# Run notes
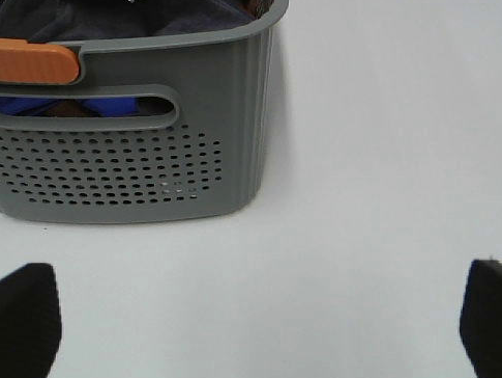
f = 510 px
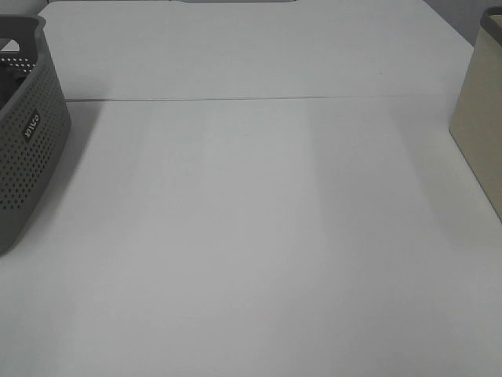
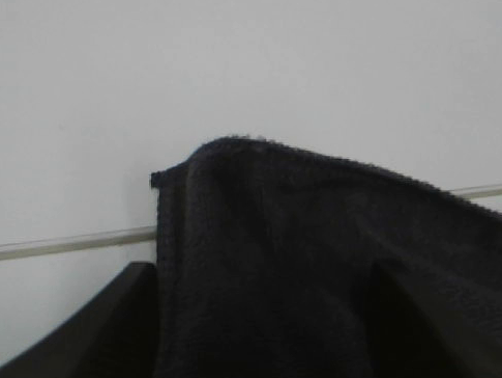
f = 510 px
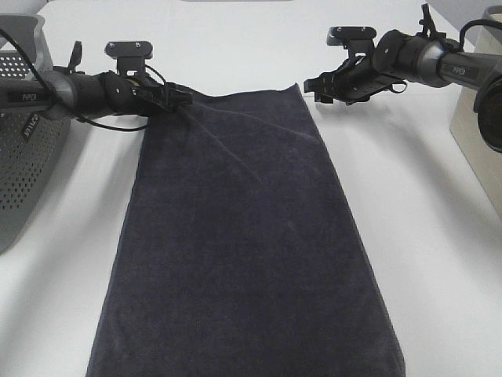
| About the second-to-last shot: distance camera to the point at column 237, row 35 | 234 mm |
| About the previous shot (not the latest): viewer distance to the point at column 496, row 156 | 204 mm |
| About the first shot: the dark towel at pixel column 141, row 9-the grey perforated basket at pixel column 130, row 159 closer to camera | the grey perforated basket |
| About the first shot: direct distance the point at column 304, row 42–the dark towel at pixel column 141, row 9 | 209 mm |
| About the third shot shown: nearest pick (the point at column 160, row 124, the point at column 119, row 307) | the point at column 119, row 307 |
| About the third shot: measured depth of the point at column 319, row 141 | 202 mm |
